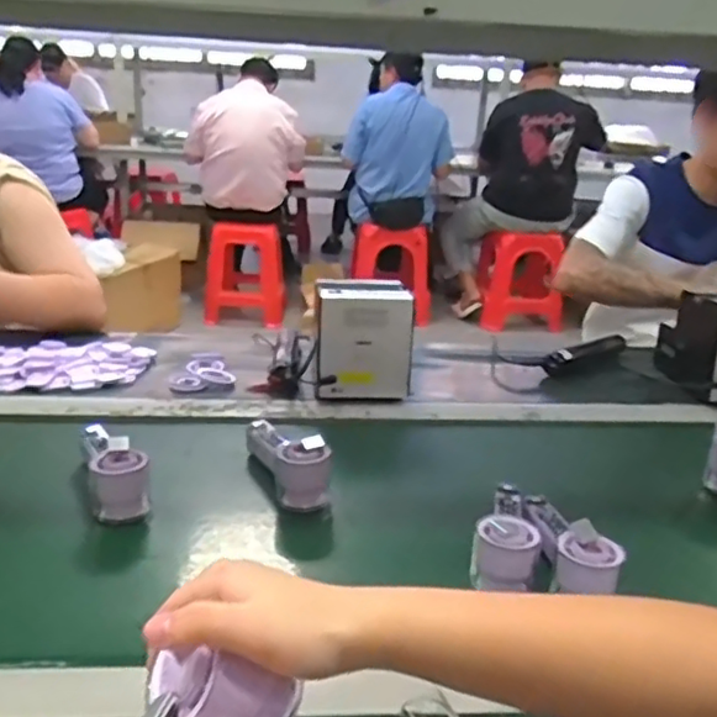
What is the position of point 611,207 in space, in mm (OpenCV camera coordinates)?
(496, -295, 1409)

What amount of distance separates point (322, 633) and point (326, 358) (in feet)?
2.109

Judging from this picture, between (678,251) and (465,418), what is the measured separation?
0.759 meters

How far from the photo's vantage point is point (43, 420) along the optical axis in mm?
880

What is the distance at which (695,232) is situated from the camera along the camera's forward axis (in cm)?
142.1

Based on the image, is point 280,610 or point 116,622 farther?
point 116,622

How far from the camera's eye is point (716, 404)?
1.032 metres

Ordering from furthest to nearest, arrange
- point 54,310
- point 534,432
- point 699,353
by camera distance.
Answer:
point 54,310
point 699,353
point 534,432

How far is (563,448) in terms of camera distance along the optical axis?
94.3 cm

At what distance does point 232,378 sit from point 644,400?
0.602 meters

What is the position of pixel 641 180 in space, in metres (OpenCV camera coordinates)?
(0.550, -0.346, 1.398)

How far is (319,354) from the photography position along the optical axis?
0.980 metres

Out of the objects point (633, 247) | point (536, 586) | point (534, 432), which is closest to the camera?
point (536, 586)

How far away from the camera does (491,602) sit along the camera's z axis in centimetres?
37.3

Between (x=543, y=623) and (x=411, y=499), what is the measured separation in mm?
470

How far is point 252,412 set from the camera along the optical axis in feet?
3.088

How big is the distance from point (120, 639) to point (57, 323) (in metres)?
0.734

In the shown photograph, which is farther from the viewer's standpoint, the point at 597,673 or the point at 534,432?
the point at 534,432

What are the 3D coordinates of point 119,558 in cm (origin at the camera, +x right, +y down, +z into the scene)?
(-22.6, 18.9, 68.7)

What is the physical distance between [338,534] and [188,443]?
0.227 m

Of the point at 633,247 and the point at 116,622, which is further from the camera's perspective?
the point at 633,247

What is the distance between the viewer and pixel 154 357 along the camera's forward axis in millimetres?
1108

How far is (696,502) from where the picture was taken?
83.5cm
